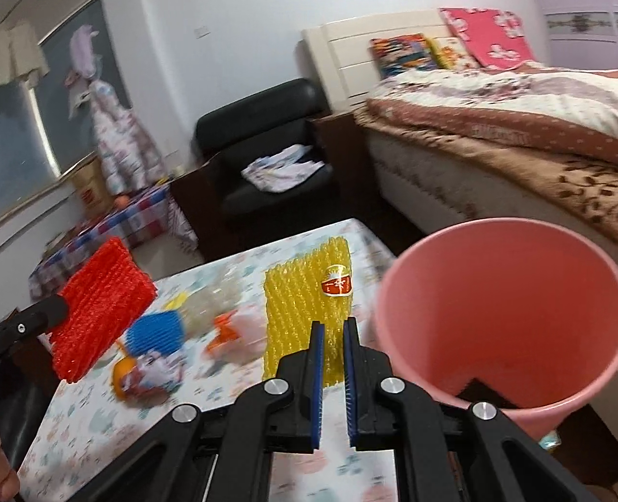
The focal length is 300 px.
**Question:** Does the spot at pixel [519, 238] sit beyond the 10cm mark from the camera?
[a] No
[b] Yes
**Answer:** [b] Yes

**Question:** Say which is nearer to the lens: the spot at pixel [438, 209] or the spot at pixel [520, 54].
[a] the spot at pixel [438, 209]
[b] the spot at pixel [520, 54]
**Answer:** [a] the spot at pixel [438, 209]

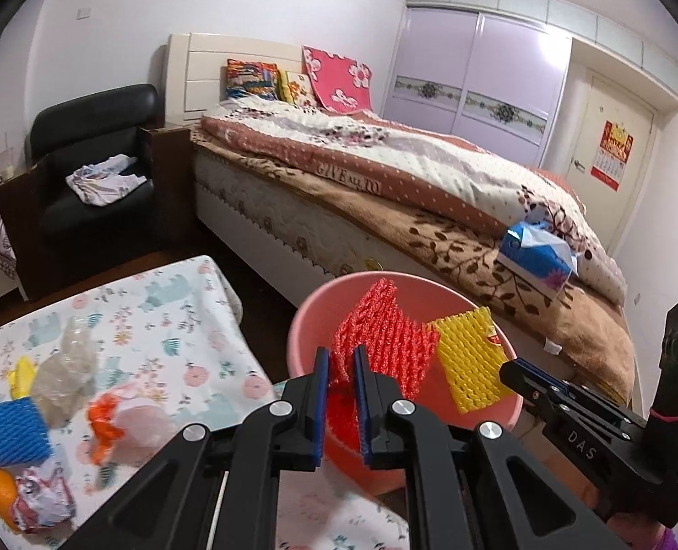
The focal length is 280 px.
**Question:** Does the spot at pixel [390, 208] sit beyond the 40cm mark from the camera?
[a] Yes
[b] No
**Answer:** [a] Yes

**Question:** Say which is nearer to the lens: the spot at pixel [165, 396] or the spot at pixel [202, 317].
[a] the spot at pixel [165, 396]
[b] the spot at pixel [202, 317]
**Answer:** [a] the spot at pixel [165, 396]

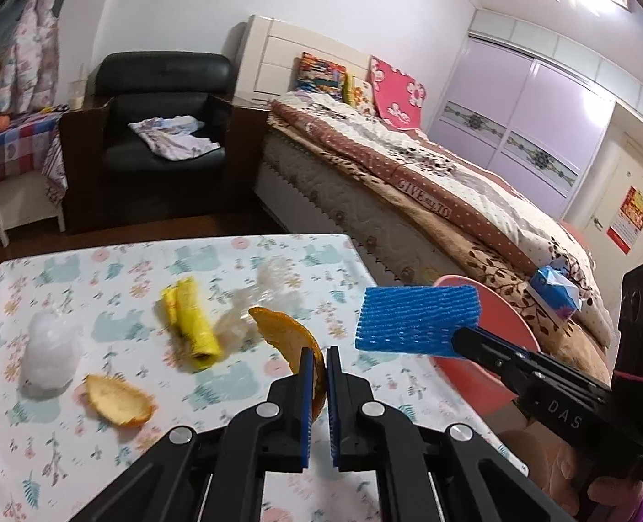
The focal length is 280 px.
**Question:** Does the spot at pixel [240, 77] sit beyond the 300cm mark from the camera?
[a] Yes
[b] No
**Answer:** [b] No

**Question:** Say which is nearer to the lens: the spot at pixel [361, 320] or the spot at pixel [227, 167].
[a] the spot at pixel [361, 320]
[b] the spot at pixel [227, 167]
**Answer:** [a] the spot at pixel [361, 320]

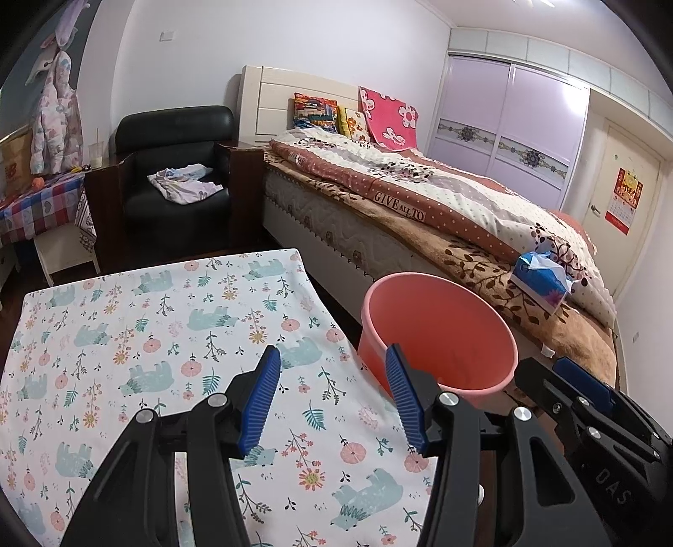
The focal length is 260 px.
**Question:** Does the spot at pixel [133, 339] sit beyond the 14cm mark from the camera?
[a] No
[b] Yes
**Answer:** [b] Yes

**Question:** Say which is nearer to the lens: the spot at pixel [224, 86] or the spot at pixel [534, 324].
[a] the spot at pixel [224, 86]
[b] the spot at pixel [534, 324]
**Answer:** [b] the spot at pixel [534, 324]

